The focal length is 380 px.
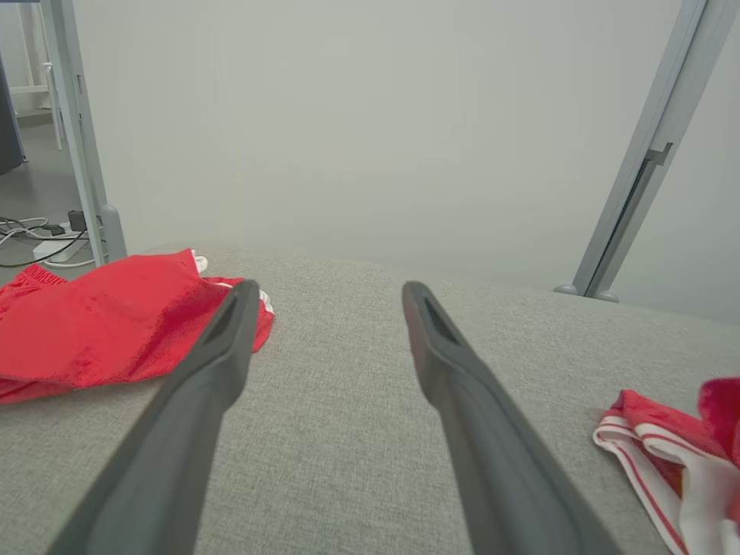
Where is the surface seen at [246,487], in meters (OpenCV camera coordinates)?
(-0.063, 0.108, 0.188)

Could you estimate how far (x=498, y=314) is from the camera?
35.7cm

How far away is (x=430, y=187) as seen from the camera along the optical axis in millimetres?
672

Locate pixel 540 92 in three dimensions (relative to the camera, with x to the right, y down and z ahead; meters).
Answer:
(0.258, -0.280, 0.576)

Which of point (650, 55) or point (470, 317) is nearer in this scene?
point (470, 317)

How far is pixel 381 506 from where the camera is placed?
0.618 ft

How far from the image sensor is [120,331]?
0.226 metres

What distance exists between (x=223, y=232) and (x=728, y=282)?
93.9cm

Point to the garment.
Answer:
(736, 432)

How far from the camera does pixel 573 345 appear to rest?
0.324m

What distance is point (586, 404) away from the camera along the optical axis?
263mm

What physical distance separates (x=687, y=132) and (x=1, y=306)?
2.764ft

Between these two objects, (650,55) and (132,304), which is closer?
(132,304)

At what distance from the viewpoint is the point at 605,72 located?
54.9 centimetres

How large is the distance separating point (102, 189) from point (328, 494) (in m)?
0.900

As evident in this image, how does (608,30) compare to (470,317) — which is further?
(608,30)

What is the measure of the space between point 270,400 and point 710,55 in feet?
2.360

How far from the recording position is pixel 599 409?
0.259 m
